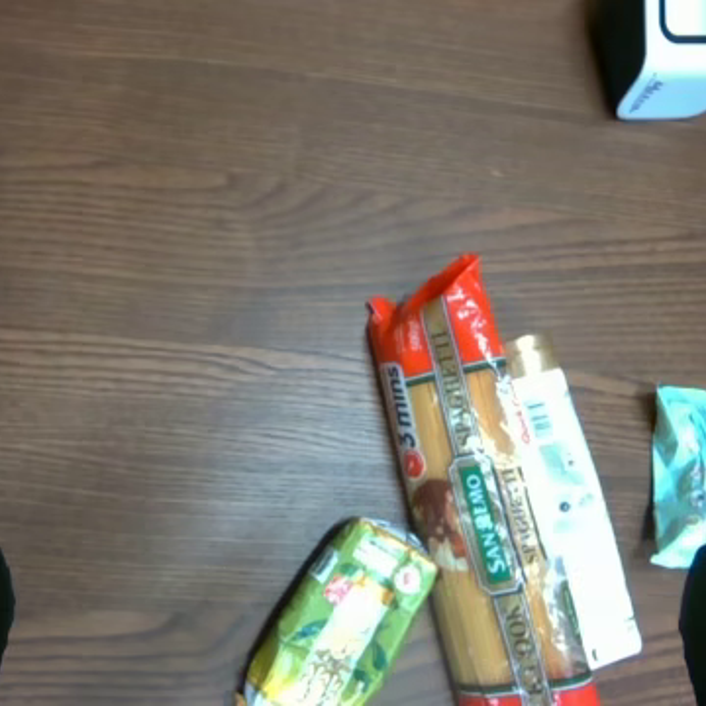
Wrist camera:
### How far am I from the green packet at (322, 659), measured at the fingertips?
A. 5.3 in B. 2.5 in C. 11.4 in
C

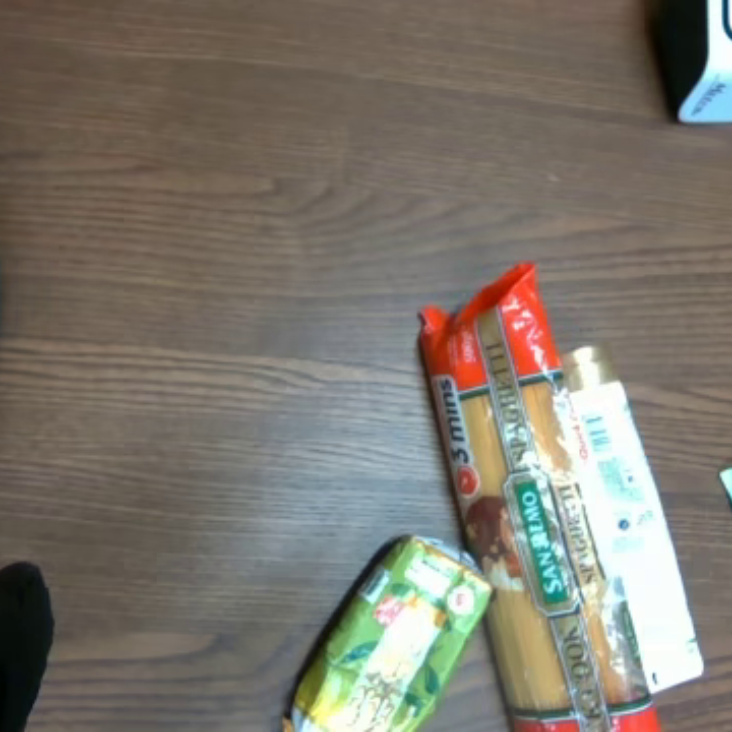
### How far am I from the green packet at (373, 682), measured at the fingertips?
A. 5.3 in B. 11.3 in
B

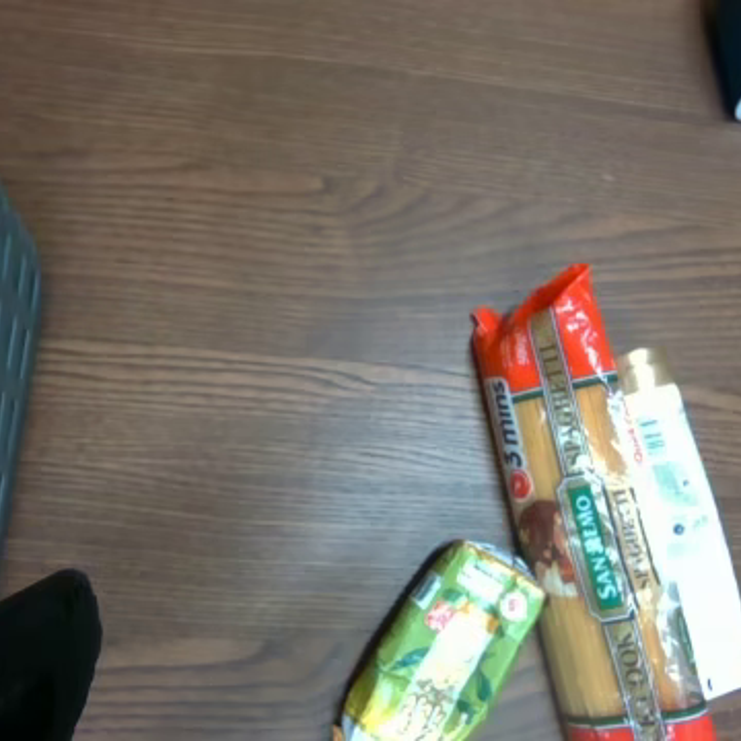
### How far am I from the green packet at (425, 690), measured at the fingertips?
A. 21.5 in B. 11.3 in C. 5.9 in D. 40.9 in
B

